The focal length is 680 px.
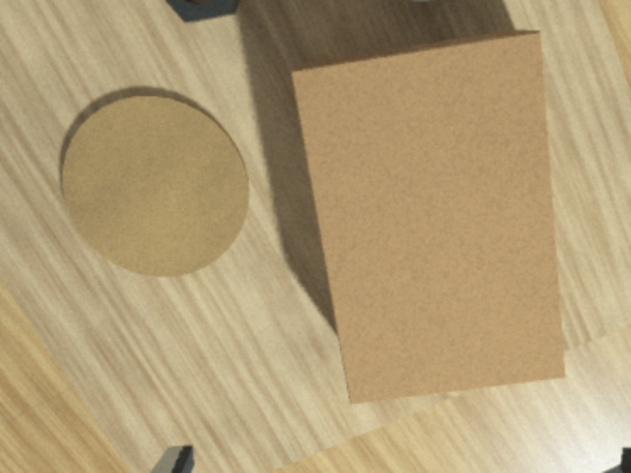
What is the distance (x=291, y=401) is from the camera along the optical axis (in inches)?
16.71

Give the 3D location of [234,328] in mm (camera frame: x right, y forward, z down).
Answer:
(-48, 412, 55)

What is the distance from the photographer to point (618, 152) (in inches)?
14.31

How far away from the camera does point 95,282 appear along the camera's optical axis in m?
0.410

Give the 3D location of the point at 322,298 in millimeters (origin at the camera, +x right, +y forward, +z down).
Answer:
(4, 402, 36)

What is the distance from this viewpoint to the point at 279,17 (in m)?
0.356

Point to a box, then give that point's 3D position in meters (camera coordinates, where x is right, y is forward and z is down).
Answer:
[435,213], at (0.058, 0.326, -0.011)

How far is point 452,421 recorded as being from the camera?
0.421 metres

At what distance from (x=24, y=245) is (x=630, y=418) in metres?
0.377

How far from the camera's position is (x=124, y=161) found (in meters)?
0.382

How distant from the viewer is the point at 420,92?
309 millimetres

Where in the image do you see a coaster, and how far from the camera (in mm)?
(156, 186), 385 mm

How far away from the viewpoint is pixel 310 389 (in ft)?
1.381
